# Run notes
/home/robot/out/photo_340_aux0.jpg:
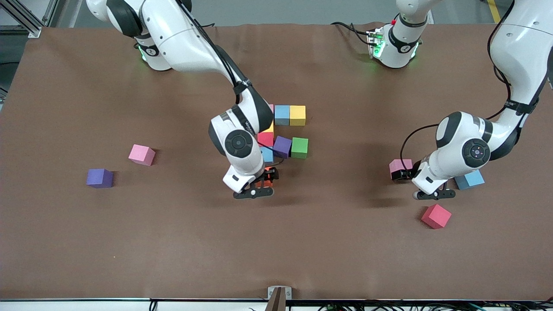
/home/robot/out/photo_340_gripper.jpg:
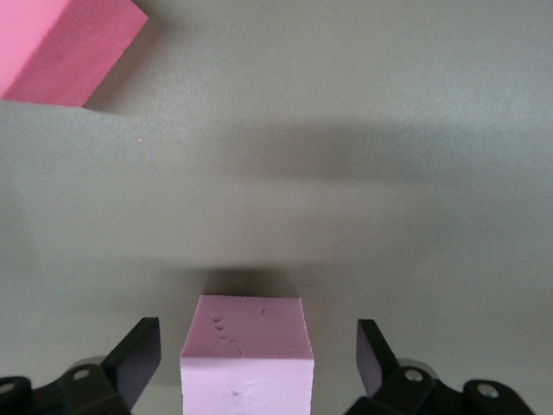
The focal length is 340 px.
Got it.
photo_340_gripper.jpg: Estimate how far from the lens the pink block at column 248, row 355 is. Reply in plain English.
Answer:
The pink block at column 248, row 355 lies at roughly 15.8 cm from the camera.
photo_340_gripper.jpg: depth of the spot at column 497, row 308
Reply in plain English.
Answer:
The range from the camera to the spot at column 497, row 308 is 22.3 cm.
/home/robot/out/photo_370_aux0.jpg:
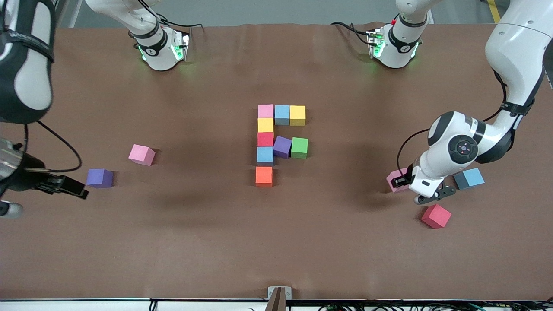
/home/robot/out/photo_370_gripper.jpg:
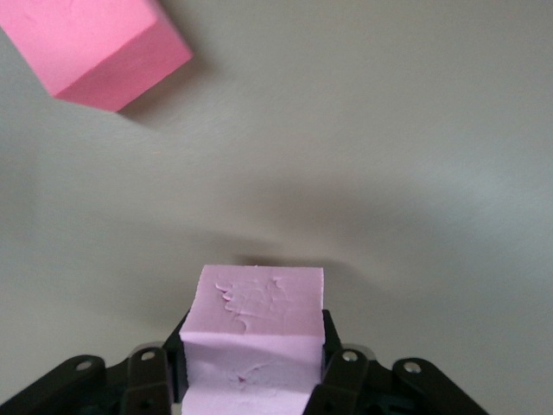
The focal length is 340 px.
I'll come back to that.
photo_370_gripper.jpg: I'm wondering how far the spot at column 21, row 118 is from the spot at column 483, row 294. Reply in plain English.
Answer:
From the spot at column 483, row 294 to the spot at column 21, row 118 it is 32.2 cm.
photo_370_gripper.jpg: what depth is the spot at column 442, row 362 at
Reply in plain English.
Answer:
The spot at column 442, row 362 lies at roughly 23.2 cm from the camera.
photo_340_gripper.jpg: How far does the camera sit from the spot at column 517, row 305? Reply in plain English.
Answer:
The range from the camera to the spot at column 517, row 305 is 22.3 cm.
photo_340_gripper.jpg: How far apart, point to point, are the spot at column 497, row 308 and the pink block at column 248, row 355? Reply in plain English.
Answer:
The vector from the spot at column 497, row 308 to the pink block at column 248, row 355 has a length of 17.4 cm.
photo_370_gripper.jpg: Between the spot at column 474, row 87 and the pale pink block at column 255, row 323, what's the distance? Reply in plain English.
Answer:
Between the spot at column 474, row 87 and the pale pink block at column 255, row 323, the distance is 19.0 cm.
